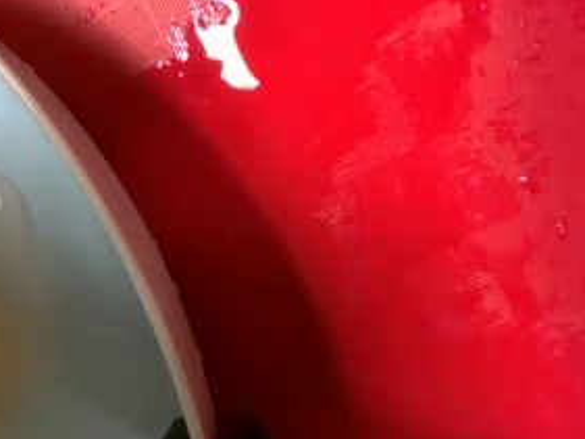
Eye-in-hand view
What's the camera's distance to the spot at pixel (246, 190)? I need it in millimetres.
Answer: Approximately 93 mm.
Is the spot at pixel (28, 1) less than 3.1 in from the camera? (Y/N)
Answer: N
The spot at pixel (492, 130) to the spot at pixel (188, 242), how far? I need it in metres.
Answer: Close to 0.044 m.
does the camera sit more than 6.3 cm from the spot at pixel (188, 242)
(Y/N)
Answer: Y
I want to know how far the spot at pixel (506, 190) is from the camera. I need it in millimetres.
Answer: Maybe 82 mm.
